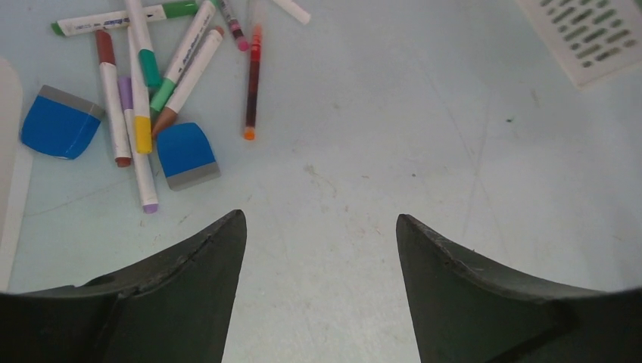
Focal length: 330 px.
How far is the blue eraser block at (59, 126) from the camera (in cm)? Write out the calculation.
Actual span: about 5.2 cm
Endpoints: (48, 154), (73, 95)
Span in pixels = sqrt((73 - 48)^2 + (154 - 95)^2) = 64 px
Distance from the camera = focal length * actual span / span in pixels = 330 * 5.2 / 64 = 26.8 cm
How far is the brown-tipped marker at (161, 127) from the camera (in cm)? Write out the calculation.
Actual span: about 3.1 cm
Endpoints: (154, 139), (172, 110)
Span in pixels = sqrt((172 - 154)^2 + (139 - 110)^2) = 34 px
Distance from the camera = focal length * actual span / span in pixels = 330 * 3.1 / 34 = 30.1 cm
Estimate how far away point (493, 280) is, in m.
0.074
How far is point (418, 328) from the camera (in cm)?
11.7
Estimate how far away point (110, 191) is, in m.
0.279
